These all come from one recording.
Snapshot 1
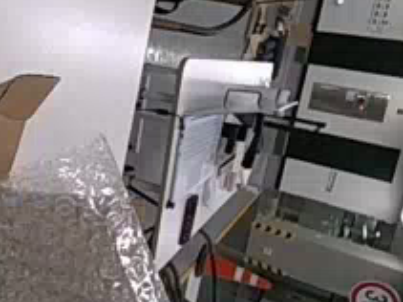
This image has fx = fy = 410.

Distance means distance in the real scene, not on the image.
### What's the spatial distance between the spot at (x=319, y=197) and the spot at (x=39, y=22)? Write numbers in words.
Eight hundred ninety-three centimetres.

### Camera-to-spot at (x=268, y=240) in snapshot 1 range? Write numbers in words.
Seven hundred eighty-five centimetres.

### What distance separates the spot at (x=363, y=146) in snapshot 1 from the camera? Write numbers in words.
Eight hundred fifty-two centimetres.

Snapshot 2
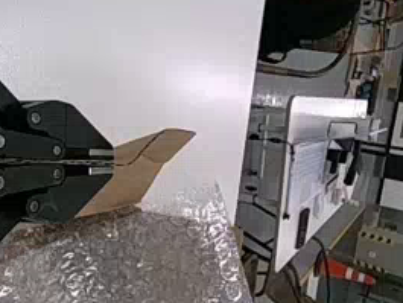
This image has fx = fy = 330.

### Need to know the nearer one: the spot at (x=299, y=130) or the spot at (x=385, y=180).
The spot at (x=299, y=130).

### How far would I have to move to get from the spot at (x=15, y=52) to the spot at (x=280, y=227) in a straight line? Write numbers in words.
Ninety-four centimetres.

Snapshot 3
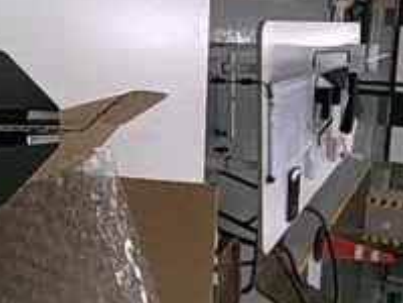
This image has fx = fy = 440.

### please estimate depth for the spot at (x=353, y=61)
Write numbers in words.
One hundred thirty-three centimetres.

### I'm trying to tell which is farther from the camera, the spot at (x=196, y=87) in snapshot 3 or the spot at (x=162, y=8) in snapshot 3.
The spot at (x=196, y=87) in snapshot 3.

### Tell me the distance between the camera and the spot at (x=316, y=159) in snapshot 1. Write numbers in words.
Eight hundred sixty centimetres.

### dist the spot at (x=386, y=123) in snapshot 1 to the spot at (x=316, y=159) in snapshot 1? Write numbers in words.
One hundred forty-two centimetres.

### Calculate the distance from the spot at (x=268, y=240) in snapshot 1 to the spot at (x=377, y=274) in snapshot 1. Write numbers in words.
One hundred seventy-five centimetres.

